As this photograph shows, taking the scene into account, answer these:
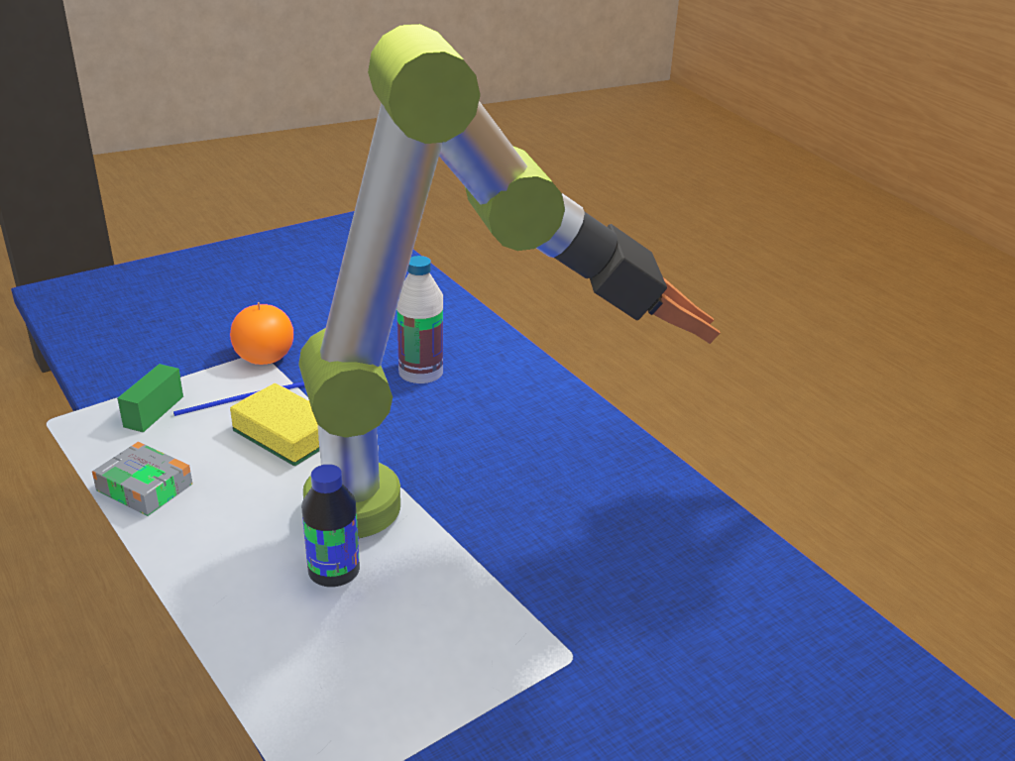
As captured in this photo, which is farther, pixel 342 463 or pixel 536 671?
pixel 342 463

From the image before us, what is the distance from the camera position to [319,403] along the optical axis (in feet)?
3.422

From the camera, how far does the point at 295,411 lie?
1.280m

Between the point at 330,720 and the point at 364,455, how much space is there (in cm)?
28.4

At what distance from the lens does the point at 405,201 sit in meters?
0.971

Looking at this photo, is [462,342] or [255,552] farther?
[462,342]

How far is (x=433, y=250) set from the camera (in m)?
3.659

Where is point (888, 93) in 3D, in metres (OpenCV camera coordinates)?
(1.490, -1.122, 4.106)

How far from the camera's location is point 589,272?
1128 millimetres

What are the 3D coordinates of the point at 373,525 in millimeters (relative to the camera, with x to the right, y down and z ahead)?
(-146, 157, 1138)

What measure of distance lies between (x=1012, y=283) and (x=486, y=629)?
10.269 ft

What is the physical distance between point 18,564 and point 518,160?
1768 mm

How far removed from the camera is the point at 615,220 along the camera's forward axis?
3.914 metres

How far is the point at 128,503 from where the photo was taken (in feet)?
3.849

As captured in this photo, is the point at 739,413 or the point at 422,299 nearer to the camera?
the point at 422,299

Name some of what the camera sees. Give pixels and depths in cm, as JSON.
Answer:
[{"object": "bottle", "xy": [330, 528], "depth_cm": 103.9}]

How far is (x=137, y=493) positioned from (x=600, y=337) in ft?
7.113

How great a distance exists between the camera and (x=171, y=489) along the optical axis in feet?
3.886
